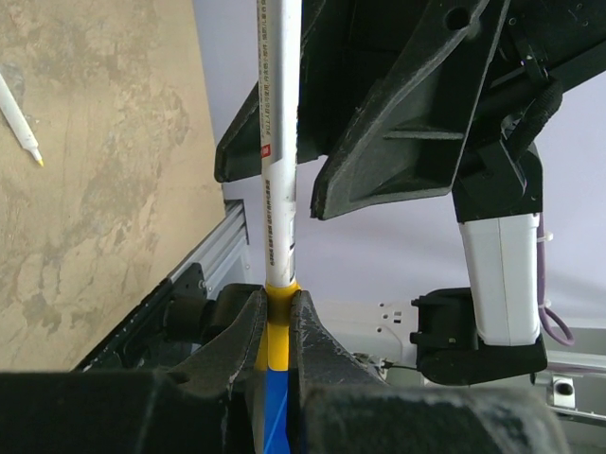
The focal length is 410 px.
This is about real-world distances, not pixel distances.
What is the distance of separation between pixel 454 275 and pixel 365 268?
0.17 metres

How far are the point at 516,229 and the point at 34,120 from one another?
0.42 meters

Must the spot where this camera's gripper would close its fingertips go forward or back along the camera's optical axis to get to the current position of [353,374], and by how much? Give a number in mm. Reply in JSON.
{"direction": "back", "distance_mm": 70}

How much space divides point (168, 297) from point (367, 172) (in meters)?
0.49

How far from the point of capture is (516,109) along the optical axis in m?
0.24

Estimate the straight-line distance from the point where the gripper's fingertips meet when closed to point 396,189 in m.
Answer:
0.06

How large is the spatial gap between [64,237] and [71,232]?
1.0 cm

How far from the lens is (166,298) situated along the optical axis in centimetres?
56.2

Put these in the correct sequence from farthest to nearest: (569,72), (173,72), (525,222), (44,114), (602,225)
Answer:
(602,225) → (173,72) → (44,114) → (525,222) → (569,72)

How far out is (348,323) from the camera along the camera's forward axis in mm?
478

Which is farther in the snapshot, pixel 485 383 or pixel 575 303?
pixel 575 303

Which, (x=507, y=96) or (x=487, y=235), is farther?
(x=487, y=235)

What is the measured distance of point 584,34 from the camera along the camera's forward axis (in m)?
0.21

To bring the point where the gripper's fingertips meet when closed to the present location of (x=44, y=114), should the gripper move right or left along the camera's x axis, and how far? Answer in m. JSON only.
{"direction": "left", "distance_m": 0.231}

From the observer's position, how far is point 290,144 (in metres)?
0.11

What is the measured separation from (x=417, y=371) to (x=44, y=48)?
49.0cm

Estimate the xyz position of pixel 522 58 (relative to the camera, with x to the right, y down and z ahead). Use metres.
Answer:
(0.120, -0.092, 0.221)

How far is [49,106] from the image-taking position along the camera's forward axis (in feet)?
1.24

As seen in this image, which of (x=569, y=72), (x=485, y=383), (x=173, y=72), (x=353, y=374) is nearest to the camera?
(x=353, y=374)

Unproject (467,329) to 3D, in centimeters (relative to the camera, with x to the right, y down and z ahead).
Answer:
(17.4, 10.9, 42.8)

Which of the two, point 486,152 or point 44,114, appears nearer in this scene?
point 486,152

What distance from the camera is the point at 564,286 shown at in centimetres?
79.5

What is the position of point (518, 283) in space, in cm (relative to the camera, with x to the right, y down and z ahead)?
(18.4, 4.8, 34.3)

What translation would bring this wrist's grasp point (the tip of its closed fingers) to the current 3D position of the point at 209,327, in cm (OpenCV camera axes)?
(-11.3, 10.3, 37.2)

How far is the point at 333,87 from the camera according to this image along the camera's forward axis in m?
0.18

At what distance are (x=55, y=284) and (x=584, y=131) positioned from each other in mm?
745

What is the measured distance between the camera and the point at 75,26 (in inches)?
15.83
